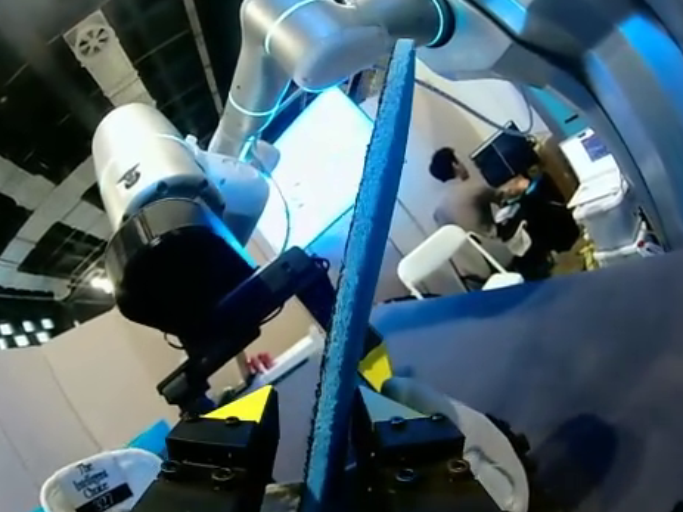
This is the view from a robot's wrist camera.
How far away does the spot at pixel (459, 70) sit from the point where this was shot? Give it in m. 0.467
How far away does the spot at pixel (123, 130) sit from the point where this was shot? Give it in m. 0.226
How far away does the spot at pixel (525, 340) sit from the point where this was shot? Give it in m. 0.269
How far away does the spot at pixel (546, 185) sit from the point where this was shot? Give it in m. 1.936
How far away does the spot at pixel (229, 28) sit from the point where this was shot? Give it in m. 3.049
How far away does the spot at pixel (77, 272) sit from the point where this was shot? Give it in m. 4.517
